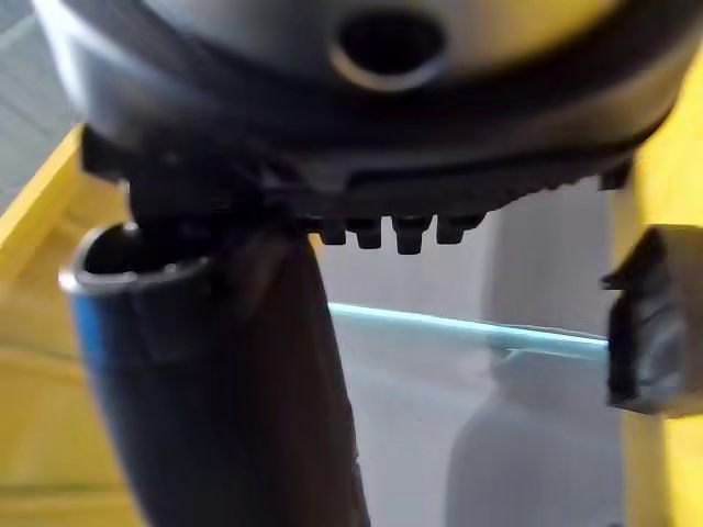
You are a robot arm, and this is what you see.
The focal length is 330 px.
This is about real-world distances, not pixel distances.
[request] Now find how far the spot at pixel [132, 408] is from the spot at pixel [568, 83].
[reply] 8.0 cm
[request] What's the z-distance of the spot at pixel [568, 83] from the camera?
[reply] 5.2 cm
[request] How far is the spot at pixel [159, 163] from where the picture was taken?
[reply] 5.6 cm
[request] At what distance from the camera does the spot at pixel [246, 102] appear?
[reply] 6.5 cm
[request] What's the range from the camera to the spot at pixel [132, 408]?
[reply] 4.5 cm
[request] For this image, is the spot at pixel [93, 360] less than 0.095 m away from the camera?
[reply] yes
